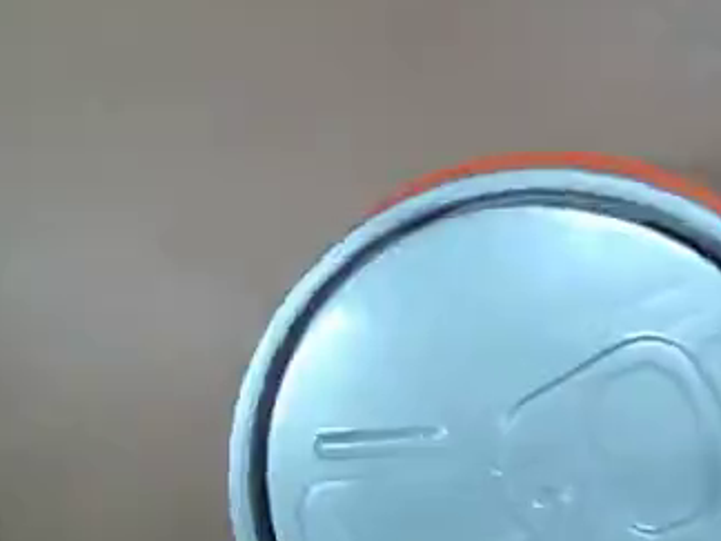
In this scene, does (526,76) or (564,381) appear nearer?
(564,381)

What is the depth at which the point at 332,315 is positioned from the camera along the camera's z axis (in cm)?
20.8

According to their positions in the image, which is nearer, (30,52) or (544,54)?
(544,54)

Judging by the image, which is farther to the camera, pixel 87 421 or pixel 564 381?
pixel 87 421

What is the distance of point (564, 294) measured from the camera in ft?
0.643

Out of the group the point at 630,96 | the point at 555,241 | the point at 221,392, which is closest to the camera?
the point at 555,241

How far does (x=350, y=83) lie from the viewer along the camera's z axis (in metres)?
0.426

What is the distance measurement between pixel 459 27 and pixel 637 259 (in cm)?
24.8

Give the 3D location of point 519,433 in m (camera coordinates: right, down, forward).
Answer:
(0.037, 0.038, 0.199)

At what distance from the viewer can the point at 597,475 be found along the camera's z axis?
195mm

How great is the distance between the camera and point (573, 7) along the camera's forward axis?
15.71 inches

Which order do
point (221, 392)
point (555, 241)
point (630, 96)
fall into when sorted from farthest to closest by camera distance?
1. point (221, 392)
2. point (630, 96)
3. point (555, 241)

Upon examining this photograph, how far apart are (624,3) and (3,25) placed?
308 millimetres

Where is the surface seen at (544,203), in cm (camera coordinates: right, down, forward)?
(4.3, -1.6, 19.7)

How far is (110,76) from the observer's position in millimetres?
454

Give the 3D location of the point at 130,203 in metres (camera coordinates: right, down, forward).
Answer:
(-0.113, -0.033, 0.455)

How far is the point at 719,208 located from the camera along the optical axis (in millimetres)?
194

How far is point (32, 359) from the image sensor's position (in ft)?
1.543

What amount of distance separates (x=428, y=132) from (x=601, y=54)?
0.296 feet

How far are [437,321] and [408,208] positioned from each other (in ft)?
0.091

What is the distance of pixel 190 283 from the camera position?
449mm

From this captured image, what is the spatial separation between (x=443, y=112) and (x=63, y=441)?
0.845 feet

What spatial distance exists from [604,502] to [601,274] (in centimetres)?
5.3
